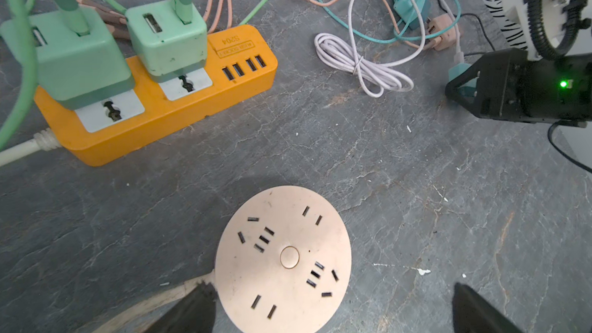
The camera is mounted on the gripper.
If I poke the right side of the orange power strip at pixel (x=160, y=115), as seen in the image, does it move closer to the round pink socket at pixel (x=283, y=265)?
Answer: no
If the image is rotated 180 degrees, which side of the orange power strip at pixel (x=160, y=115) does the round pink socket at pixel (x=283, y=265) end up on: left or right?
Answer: left
